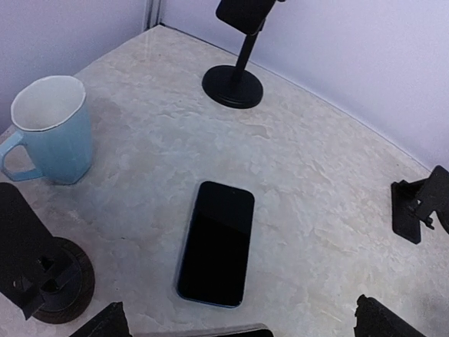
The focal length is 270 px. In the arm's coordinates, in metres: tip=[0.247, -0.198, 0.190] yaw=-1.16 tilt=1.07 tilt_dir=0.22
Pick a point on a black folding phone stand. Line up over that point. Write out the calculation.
Black folding phone stand: pixel (42, 272)
Spot straight below the gripper: (181, 332)
Error right in the image ≈ -0.127 m
Error up in the image ≈ 0.028 m
Image right, in the arm's axes = (cos(yaw), sin(yaw)) = (cos(-1.16), sin(-1.16)) = (0.399, -0.917)
Image up, in the arm's axes = (-sin(yaw), cos(yaw)) = (0.917, 0.399)
Move = error right * image right + error up * image up = -0.127 * (0.399, -0.917) + 0.028 * (0.917, 0.399) = (-0.025, 0.128) m
New position = tip + move = (0.247, -0.198) + (-0.025, 0.128) = (0.222, -0.070) m
Length of the move = sqrt((-0.025)^2 + 0.128^2) = 0.130 m
Already lined up (within 0.02 m)? 0.130 >= 0.02, so no
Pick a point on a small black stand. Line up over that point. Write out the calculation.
Small black stand: pixel (232, 86)
Spot straight below the gripper: (181, 332)
Error right in the image ≈ 0.049 m
Error up in the image ≈ 0.382 m
Image right, in the arm's axes = (cos(yaw), sin(yaw)) = (cos(-1.16), sin(-1.16)) = (0.399, -0.917)
Image up, in the arm's axes = (-sin(yaw), cos(yaw)) = (0.917, 0.399)
Move = error right * image right + error up * image up = 0.049 * (0.399, -0.917) + 0.382 * (0.917, 0.399) = (0.370, 0.107) m
New position = tip + move = (0.247, -0.198) + (0.370, 0.107) = (0.617, -0.091) m
Length of the move = sqrt(0.370^2 + 0.107^2) = 0.385 m
Already lined up (within 0.02 m)? 0.385 >= 0.02, so no
